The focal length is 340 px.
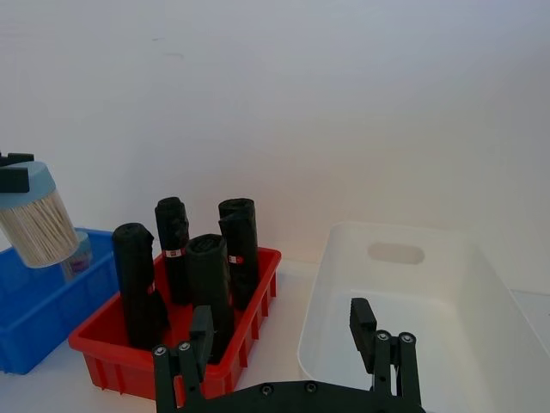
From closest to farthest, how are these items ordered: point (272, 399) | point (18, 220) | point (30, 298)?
1. point (272, 399)
2. point (18, 220)
3. point (30, 298)

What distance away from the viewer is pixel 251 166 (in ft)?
1.901

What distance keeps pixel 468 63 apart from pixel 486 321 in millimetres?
321

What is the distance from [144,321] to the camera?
15.64 inches

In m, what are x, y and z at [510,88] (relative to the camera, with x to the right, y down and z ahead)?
(0.305, -0.153, 0.432)

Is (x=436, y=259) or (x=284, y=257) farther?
(x=284, y=257)

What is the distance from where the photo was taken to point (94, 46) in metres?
0.578

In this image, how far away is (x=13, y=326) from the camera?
0.365 meters

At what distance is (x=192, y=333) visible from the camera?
15.0cm

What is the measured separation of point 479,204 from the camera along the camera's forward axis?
0.496m

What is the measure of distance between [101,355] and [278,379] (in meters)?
0.193

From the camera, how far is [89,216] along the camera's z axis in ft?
2.401

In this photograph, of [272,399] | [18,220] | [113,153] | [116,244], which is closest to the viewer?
[272,399]

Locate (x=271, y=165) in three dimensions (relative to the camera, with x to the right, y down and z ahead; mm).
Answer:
(-3, -69, 568)

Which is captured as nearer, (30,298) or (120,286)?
(120,286)

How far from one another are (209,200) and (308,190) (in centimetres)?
18.9

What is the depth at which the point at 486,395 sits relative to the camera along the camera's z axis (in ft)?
1.148

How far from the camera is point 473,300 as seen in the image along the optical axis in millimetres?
419

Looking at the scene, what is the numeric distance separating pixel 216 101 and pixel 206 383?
1.358 ft

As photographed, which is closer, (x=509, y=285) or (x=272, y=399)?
(x=272, y=399)

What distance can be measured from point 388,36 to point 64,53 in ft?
1.804

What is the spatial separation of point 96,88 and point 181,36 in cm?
19.7

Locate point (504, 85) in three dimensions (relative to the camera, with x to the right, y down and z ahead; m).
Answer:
(0.298, -0.157, 0.433)
